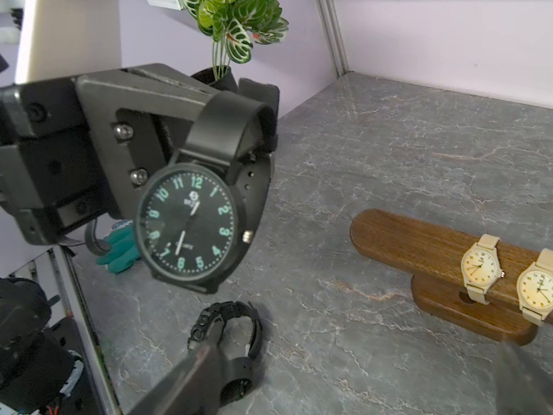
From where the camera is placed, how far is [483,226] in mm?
406

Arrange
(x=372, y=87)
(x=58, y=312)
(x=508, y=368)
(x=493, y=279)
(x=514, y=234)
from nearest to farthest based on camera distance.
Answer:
1. (x=508, y=368)
2. (x=493, y=279)
3. (x=514, y=234)
4. (x=58, y=312)
5. (x=372, y=87)

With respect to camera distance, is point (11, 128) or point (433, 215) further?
point (433, 215)

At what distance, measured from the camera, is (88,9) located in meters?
0.173

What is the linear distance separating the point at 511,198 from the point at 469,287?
0.218m

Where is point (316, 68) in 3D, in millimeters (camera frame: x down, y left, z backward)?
(-343, -107, -890)

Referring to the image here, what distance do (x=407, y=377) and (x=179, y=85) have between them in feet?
1.023

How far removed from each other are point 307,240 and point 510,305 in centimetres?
29.1

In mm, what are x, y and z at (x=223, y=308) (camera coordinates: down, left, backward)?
(106, 56, -439)

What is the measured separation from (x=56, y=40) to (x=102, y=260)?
1.667 feet

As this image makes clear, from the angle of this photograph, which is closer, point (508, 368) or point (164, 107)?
point (508, 368)

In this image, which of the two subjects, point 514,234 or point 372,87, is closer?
point 514,234

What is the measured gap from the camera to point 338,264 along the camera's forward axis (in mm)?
459

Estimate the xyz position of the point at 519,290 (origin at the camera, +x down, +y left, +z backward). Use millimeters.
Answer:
(64, -196, -254)

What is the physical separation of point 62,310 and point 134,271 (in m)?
0.101

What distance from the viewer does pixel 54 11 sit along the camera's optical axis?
0.162 metres

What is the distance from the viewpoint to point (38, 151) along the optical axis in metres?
0.165

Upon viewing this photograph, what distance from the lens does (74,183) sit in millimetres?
177

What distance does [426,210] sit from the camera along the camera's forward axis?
0.462 metres

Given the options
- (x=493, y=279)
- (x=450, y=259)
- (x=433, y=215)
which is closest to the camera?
(x=493, y=279)

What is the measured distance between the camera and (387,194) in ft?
1.686

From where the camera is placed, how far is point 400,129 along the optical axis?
0.622 m

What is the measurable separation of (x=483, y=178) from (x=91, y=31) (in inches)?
18.89
